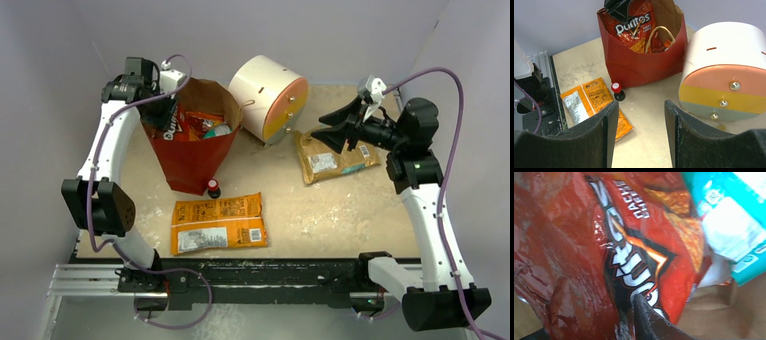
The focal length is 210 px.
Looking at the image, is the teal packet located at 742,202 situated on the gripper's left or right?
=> Right
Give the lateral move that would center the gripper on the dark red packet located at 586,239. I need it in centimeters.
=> Left: 1.4 centimeters
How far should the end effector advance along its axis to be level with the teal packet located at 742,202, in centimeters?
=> Roughly 10.1 centimeters
